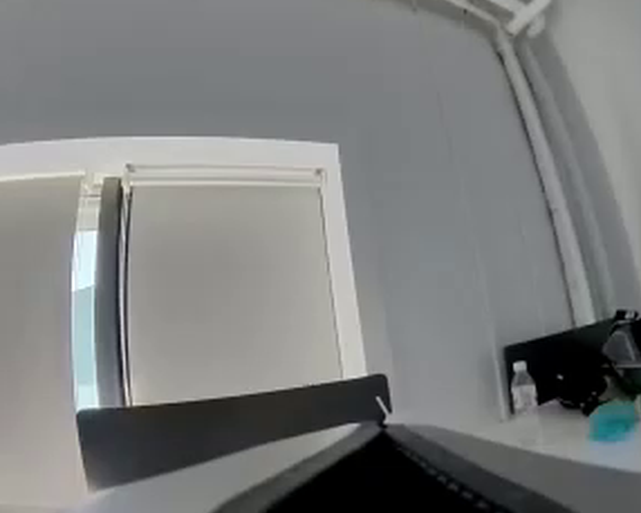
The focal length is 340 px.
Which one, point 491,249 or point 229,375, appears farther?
point 491,249

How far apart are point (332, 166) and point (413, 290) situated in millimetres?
542

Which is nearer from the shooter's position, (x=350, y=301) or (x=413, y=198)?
(x=350, y=301)

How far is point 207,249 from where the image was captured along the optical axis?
3.820ft

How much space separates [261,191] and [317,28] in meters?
0.81

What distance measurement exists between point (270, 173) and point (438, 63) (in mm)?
1074

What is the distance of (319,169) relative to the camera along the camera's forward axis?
1.33m

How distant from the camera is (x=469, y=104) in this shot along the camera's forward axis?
1.51 meters

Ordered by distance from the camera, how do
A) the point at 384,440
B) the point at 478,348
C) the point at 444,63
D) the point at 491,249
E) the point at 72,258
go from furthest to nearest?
the point at 444,63 → the point at 491,249 → the point at 478,348 → the point at 72,258 → the point at 384,440

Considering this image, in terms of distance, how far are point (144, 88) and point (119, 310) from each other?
0.74 m

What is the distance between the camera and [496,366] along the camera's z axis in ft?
3.69

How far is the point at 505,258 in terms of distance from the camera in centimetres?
128.5

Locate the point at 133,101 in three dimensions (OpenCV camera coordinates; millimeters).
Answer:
(-636, -510, 1039)

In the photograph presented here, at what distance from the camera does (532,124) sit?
1553 millimetres

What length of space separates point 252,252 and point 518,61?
1941 millimetres

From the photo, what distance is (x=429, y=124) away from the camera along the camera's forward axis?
54.19 inches

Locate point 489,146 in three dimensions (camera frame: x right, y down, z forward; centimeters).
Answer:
(80.7, -54.7, 146.2)

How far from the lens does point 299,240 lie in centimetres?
126.0

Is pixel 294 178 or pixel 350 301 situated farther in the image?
pixel 294 178

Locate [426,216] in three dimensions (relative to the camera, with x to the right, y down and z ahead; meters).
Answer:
(0.399, -0.156, 1.224)

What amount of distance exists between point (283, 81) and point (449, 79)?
2.888ft

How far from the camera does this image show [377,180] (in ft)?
3.96

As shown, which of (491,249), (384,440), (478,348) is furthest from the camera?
(491,249)
